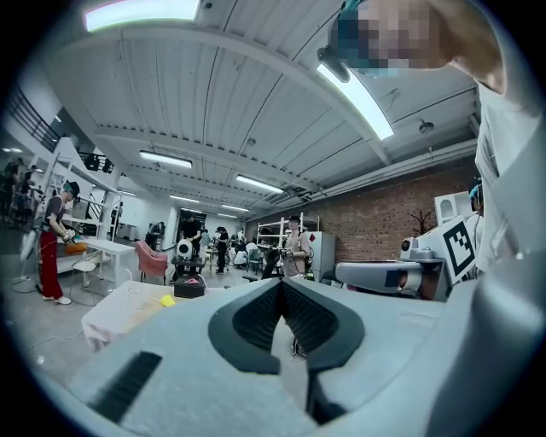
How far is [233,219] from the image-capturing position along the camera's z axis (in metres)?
6.177

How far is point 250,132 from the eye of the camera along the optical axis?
6.297ft

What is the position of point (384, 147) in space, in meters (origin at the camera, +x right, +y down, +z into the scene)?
(1.817, -1.187, 1.647)

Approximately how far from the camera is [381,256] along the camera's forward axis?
1.997 m

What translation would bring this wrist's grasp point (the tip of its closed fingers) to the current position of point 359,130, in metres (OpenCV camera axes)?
(1.076, -1.196, 1.220)

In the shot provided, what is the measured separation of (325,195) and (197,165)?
135.50 inches

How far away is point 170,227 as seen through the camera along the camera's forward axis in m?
5.014

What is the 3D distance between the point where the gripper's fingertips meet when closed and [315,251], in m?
2.849

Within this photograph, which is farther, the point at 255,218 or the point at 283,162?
the point at 255,218

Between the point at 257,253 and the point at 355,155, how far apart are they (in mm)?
4290

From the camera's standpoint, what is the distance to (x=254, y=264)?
15.660 feet

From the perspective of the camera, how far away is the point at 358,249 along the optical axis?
2446mm

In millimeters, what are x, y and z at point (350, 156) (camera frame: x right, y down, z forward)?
(1452, -1203, 2219)

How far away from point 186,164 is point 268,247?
3.492 meters

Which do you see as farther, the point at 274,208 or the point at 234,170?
the point at 274,208

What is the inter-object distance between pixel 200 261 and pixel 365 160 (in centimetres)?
396.9

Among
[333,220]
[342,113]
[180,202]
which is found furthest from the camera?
[180,202]

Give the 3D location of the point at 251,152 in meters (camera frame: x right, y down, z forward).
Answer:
(-0.517, -1.324, 2.439)

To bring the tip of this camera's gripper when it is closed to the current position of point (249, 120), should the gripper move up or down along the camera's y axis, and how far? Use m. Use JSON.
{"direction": "up", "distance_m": 1.524}

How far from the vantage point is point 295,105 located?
138.4cm

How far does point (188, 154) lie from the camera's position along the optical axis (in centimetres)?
244.7

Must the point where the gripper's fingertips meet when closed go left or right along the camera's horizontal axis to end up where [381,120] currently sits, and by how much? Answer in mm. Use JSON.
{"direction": "right", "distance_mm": 1135}

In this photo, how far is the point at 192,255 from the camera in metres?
2.528

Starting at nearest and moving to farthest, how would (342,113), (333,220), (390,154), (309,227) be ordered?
(342,113)
(390,154)
(333,220)
(309,227)

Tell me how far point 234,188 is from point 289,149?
8.979 feet

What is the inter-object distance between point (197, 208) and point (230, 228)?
5.980ft
